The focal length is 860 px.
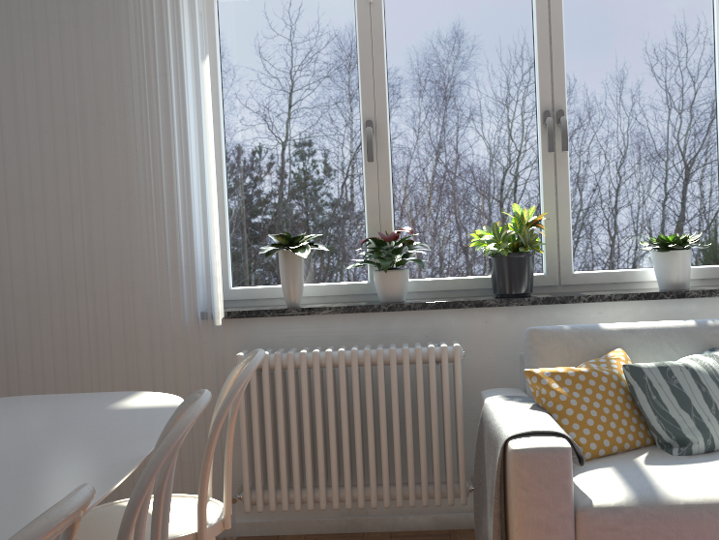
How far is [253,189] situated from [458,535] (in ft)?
5.55

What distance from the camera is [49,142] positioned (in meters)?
3.46

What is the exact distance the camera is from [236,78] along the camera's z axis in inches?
148

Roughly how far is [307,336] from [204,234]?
0.58 m

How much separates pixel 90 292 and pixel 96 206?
35cm

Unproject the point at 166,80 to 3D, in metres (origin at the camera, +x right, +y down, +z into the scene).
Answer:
(-0.77, -0.75, 3.43)

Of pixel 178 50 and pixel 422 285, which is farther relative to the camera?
pixel 422 285

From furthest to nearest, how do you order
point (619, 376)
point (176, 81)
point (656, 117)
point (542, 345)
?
1. point (656, 117)
2. point (176, 81)
3. point (542, 345)
4. point (619, 376)

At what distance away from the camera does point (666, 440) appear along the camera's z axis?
2750mm

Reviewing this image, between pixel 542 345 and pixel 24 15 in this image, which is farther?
pixel 24 15

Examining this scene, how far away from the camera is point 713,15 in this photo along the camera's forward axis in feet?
12.0

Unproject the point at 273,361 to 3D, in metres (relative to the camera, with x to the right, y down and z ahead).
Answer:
(-0.34, 0.36, 3.34)

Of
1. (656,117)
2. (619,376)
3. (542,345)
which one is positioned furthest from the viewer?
(656,117)

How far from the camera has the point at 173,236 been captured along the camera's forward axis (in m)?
3.44

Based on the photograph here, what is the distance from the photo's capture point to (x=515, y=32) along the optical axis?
369cm

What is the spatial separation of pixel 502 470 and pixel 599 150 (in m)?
1.75

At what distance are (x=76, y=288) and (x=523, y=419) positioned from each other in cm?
188

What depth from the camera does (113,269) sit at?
11.4 feet

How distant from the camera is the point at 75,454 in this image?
1746mm

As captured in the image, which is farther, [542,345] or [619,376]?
[542,345]

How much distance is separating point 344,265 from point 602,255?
1.12m

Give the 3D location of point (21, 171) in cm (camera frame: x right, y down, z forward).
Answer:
(-136, -39, 346)

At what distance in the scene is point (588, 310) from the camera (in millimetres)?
3459
